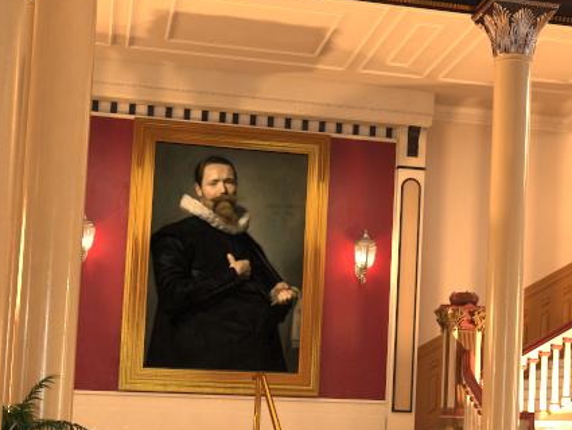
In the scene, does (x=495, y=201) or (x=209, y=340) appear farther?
(x=209, y=340)

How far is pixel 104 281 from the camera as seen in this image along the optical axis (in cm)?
1493

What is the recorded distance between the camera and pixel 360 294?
15416mm

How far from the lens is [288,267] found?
15.3 metres

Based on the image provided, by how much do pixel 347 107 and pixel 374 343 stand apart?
3.10 m

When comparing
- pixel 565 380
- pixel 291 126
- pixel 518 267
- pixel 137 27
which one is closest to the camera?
pixel 518 267

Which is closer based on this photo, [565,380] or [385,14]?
[565,380]

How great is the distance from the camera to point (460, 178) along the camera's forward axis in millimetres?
16156

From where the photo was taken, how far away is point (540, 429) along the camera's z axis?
1178cm

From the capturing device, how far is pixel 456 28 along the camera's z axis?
13.2m

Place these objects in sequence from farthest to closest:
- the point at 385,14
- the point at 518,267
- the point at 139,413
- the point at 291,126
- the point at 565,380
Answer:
the point at 291,126
the point at 139,413
the point at 385,14
the point at 565,380
the point at 518,267

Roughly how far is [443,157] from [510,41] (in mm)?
5258

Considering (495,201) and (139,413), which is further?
(139,413)

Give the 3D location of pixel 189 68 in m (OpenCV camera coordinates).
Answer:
(-1.21, -1.81, 15.14)

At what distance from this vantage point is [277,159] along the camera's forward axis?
15.5m

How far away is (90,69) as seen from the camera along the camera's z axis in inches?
282

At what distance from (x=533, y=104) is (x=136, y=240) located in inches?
221

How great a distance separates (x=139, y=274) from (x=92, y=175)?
1373 millimetres

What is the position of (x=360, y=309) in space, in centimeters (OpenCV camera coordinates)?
(100, 124, 1539)

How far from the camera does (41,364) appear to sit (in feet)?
22.1

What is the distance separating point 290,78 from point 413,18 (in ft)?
9.12

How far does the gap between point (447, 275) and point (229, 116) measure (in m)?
3.63

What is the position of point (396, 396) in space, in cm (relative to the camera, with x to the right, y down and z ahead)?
(149, 238, 1515)
